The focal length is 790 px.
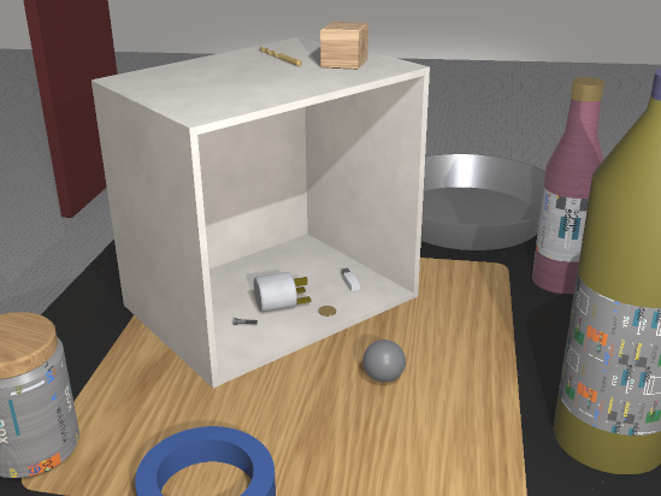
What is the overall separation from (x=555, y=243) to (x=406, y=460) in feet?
1.095

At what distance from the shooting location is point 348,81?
73.9cm

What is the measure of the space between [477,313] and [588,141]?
210mm

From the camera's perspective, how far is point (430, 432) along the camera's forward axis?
694mm

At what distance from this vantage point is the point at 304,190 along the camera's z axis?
990mm

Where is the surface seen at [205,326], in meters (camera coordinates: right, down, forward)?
(-0.114, 0.072, 0.718)

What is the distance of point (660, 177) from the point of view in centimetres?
54.8

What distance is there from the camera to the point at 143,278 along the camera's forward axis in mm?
805

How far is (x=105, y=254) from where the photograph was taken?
989 mm

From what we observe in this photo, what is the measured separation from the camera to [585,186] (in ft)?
2.762

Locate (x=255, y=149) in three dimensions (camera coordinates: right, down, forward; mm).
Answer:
(-87, -114, 919)

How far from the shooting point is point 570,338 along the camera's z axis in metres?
0.646

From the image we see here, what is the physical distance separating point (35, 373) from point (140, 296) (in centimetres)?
23.4

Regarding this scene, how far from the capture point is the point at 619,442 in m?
0.639

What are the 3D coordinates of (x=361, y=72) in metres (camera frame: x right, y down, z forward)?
(0.030, -0.168, 0.764)

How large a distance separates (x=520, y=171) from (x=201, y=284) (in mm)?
590

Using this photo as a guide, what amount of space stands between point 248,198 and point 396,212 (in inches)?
7.22

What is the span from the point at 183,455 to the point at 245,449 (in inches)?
2.09
